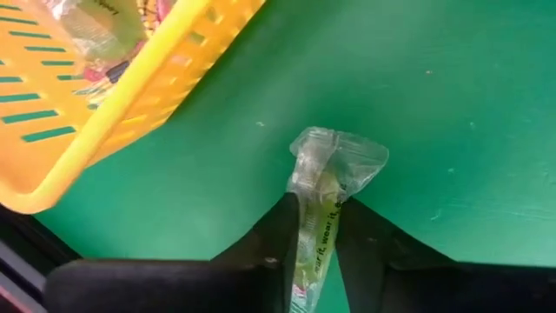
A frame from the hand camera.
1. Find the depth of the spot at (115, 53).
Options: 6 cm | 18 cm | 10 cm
10 cm
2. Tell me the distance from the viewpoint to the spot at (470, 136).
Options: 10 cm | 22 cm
10 cm
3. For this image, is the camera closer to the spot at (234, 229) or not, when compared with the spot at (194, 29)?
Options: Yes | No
No
